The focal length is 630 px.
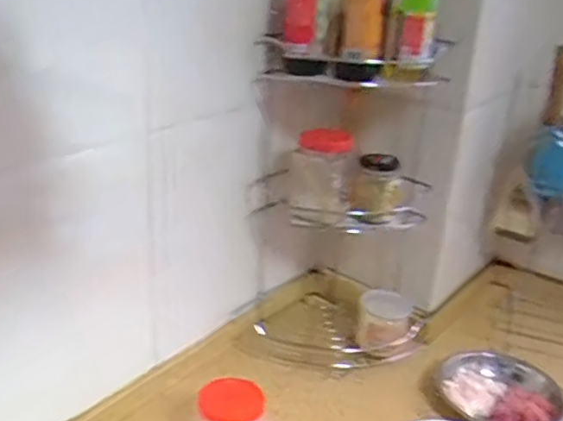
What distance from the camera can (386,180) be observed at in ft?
3.32

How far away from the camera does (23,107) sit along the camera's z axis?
0.73m

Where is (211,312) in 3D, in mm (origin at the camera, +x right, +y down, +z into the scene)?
(-124, 180, 1109)

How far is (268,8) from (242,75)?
4.55 inches

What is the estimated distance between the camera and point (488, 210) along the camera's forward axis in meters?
1.35

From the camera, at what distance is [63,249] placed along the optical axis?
2.657 ft

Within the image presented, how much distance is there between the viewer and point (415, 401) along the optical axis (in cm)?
104.2

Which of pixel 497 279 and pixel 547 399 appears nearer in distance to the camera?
pixel 547 399

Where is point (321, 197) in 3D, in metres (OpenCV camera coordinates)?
(0.066, -0.022, 1.043)

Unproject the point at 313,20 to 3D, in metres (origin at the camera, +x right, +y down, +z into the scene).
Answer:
(0.047, -0.280, 0.936)

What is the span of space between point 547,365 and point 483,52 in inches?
24.21

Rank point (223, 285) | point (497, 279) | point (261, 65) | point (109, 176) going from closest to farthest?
point (109, 176), point (261, 65), point (223, 285), point (497, 279)

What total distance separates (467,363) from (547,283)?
43.2 centimetres

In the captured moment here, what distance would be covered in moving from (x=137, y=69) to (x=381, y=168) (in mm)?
417

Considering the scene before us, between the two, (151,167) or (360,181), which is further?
(360,181)

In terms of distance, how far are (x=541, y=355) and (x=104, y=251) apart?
834mm

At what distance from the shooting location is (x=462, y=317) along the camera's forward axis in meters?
1.21

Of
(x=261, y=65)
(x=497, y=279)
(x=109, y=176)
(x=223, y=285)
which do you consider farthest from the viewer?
(x=497, y=279)

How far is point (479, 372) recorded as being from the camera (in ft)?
3.60

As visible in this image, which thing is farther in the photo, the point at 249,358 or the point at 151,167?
the point at 249,358

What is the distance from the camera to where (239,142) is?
106.4 centimetres

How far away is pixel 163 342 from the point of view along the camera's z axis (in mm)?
1008

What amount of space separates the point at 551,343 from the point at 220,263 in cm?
65.1
